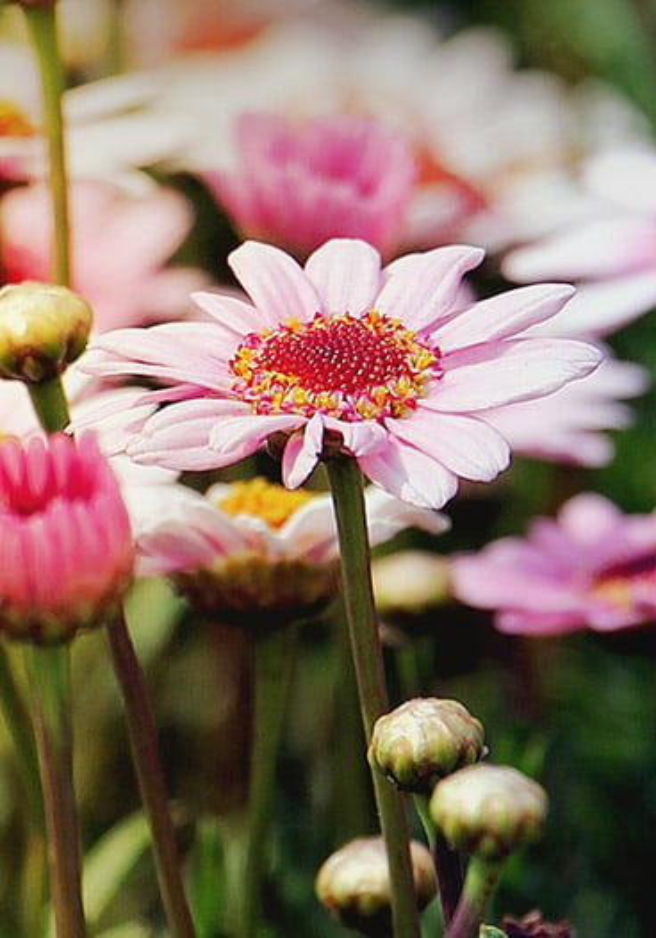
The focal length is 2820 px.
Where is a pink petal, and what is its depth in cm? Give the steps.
Location: (508, 373)
Edge pixels: (423, 402), (599, 352)
Size in the image = √((599 − 423)² + (402 − 352)²) = 183 px
True size ≈ 1.6 cm
Distance = focal length × true size / size in the image = 2820 × 1.6 / 183 = 24.7 cm
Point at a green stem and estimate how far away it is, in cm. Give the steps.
Location: (442, 860)
Edge pixels: (421, 794), (453, 915)
Size in the image = √((453 − 421)² + (915 − 794)²) = 125 px
True size ≈ 1.0 cm
Distance = focal length × true size / size in the image = 2820 × 1.0 / 125 = 22.6 cm
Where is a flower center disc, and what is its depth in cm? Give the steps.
Location: (336, 368)
Edge pixels: (232, 370), (439, 366)
Size in the image = √((439 − 232)² + (370 − 366)²) = 207 px
True size ≈ 1.9 cm
Distance = focal length × true size / size in the image = 2820 × 1.9 / 207 = 25.9 cm
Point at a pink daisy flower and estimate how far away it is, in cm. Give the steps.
Location: (346, 368)
Edge pixels: (93, 371), (599, 357)
Size in the image = √((599 − 93)² + (371 − 357)²) = 506 px
True size ≈ 4.5 cm
Distance = focal length × true size / size in the image = 2820 × 4.5 / 506 = 25.1 cm
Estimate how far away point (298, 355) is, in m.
0.255
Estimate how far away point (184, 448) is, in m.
0.236
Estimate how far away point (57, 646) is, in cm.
22.1
